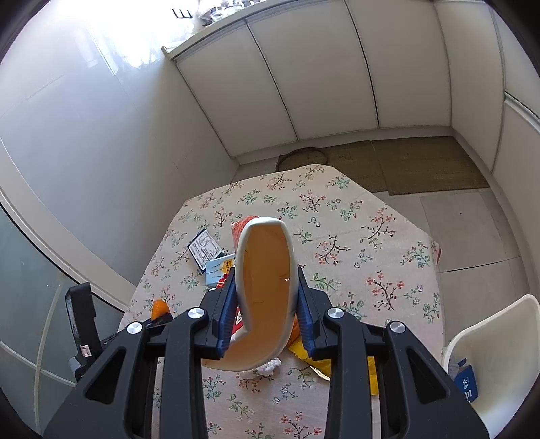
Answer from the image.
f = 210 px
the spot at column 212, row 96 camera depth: 0.844 meters
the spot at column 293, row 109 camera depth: 0.829 meters
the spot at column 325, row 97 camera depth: 0.743 meters
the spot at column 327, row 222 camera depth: 0.349 meters
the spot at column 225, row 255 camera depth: 0.353 meters
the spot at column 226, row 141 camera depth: 1.045 meters
